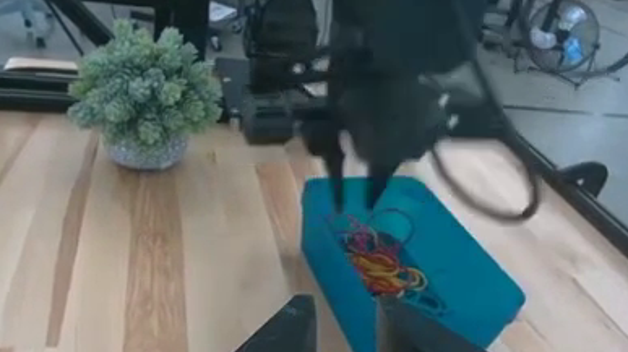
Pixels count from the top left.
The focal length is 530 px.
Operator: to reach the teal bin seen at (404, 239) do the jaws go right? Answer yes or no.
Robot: Yes.
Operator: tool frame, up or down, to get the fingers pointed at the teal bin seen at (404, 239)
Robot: Down.
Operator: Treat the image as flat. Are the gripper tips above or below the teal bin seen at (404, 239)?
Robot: Below.
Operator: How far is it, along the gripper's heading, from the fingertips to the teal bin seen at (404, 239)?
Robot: 39.8 cm.
